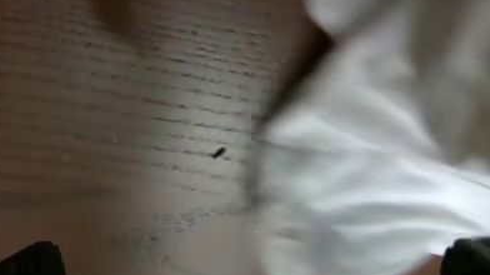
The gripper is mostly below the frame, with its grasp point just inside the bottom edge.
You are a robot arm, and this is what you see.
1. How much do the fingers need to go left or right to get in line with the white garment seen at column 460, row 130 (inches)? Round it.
The arm's lateral step to align the jaws with the white garment seen at column 460, row 130 is 3 inches to the right.
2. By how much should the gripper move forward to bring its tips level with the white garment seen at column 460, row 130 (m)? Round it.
Measured along the approach axis, the fingertips are short of the white garment seen at column 460, row 130 by 0.06 meters.
